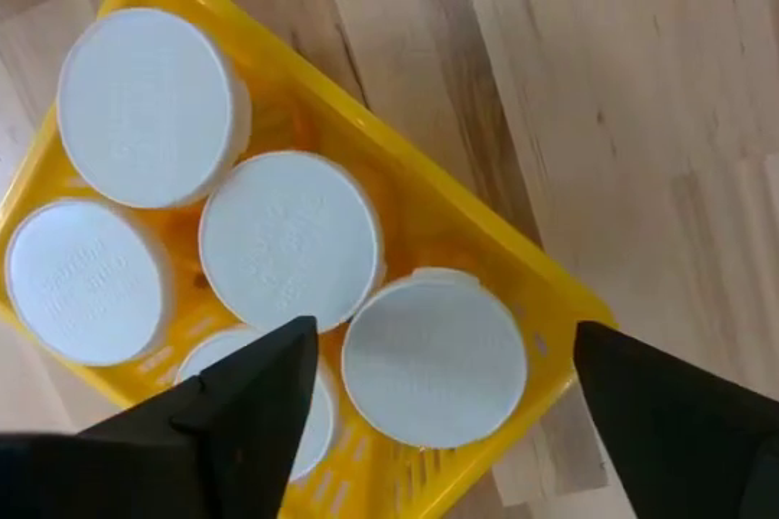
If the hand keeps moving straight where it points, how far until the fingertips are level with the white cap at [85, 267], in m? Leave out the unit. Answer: 0.008
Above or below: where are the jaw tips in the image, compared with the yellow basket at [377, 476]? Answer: above
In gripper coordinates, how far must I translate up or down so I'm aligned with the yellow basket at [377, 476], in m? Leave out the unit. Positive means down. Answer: 0.059
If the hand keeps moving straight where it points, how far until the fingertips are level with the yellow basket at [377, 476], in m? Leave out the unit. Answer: 0.020
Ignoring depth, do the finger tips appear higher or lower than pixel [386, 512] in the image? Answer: higher
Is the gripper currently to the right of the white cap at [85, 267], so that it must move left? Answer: yes
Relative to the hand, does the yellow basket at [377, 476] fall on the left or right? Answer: left
